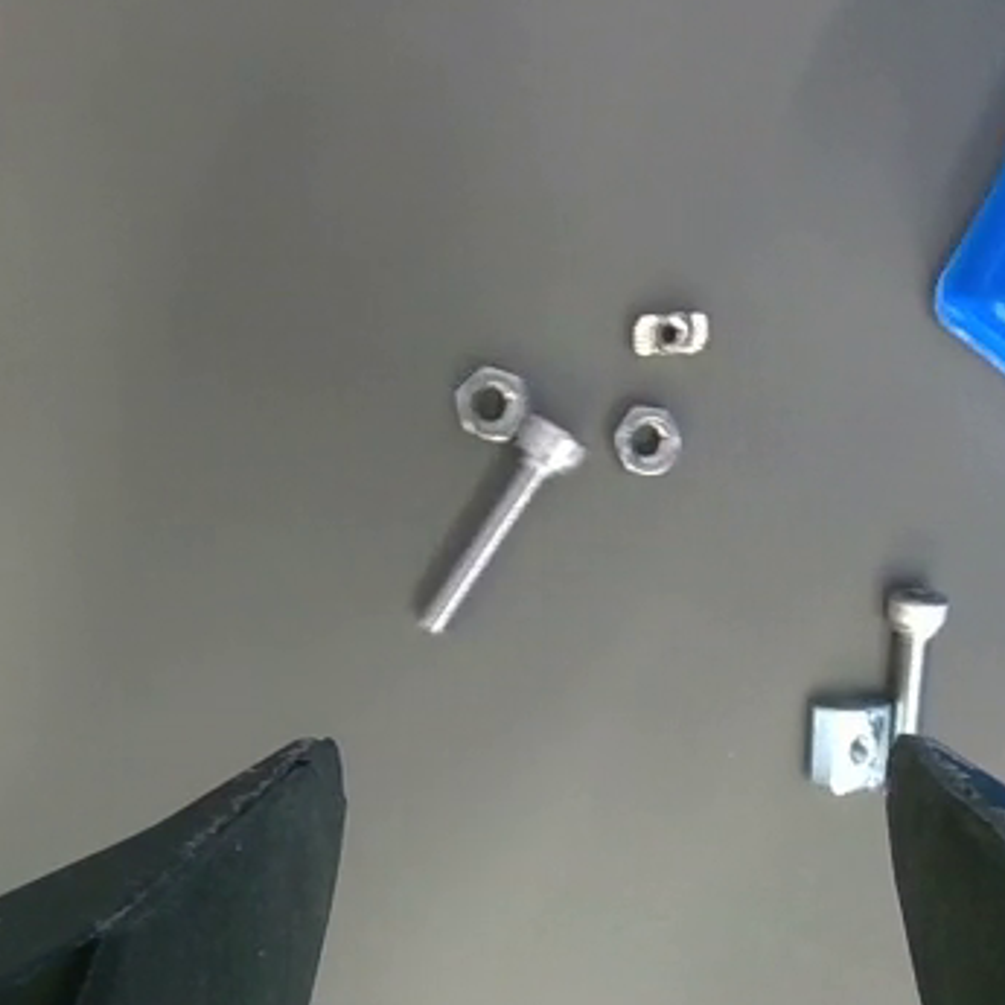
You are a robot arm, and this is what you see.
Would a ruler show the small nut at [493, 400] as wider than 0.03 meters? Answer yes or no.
no
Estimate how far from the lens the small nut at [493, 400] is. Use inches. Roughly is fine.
9 inches or so.
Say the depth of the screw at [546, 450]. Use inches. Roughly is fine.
Somewhere near 9 inches.
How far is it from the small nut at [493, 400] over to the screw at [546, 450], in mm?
approx 14 millimeters
